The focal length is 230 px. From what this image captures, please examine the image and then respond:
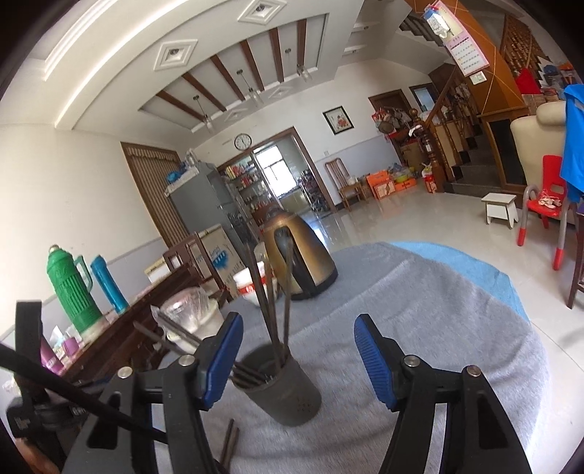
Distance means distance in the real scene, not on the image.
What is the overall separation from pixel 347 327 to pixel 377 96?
539.4 cm

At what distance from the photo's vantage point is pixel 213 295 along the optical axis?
62.18 inches

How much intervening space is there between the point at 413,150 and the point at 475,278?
478.3 centimetres

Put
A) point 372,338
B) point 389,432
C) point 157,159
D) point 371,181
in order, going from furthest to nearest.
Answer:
point 371,181
point 157,159
point 389,432
point 372,338

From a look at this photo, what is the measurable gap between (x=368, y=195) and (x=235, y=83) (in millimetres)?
3264

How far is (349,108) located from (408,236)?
3595 millimetres

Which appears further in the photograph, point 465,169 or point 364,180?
point 364,180

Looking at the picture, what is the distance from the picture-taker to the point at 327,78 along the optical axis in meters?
3.63

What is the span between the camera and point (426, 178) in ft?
8.98

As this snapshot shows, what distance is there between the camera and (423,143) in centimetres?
248.1

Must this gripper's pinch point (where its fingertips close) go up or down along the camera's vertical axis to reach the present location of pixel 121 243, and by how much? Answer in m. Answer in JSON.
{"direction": "up", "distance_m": 0.168}

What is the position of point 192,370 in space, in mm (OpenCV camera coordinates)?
(-38, 42, 69)

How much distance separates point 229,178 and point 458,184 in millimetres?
4187

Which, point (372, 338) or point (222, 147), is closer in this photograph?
point (372, 338)

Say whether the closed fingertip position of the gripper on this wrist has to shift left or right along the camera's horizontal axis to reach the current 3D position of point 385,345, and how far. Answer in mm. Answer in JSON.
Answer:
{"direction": "right", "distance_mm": 37}

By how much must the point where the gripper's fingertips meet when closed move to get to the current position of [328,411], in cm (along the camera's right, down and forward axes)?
(4.2, 16.6, 11.2)

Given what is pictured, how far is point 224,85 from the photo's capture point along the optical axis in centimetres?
254.6

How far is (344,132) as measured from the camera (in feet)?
13.70

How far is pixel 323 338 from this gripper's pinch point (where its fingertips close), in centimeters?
28.8

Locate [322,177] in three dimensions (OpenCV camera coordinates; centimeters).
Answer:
(56.9, -168.6, 449.6)

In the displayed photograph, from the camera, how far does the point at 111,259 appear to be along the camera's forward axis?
148.5cm

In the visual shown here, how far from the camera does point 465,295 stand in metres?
0.27

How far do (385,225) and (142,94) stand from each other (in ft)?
10.86

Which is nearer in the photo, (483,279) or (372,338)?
(372,338)

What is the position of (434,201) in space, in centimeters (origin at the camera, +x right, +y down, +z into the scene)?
(180.2, -72.4, 245.3)

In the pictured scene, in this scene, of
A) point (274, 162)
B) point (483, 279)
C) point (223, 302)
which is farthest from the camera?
point (274, 162)

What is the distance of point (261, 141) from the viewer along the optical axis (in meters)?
4.24
